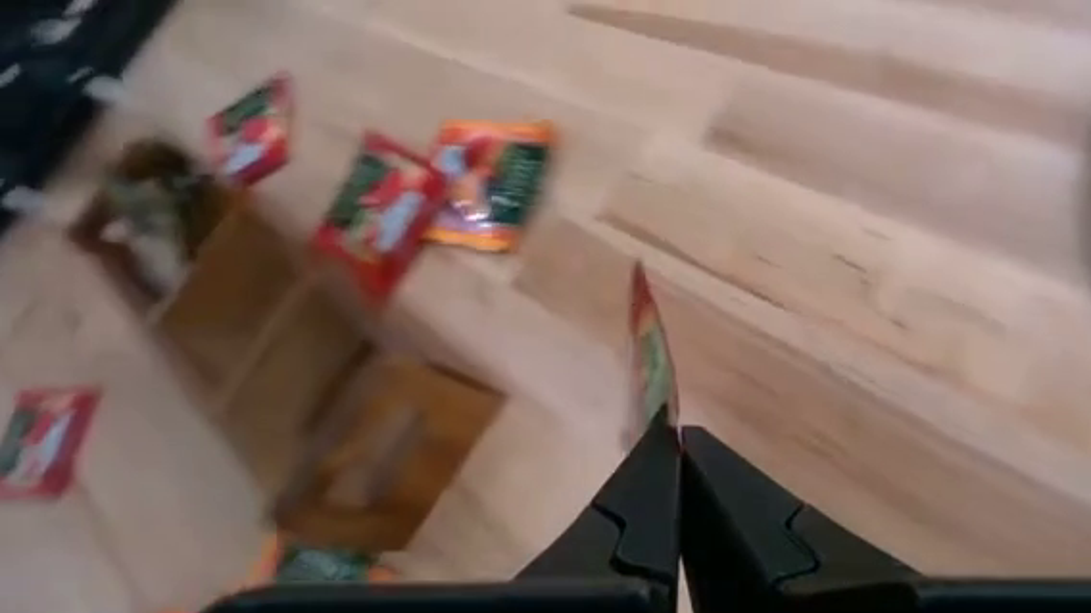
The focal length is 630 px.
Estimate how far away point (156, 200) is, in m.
0.29
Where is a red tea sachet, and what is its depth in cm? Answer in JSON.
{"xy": [390, 196], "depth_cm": 31.2}
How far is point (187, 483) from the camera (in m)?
0.32
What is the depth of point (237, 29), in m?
0.45
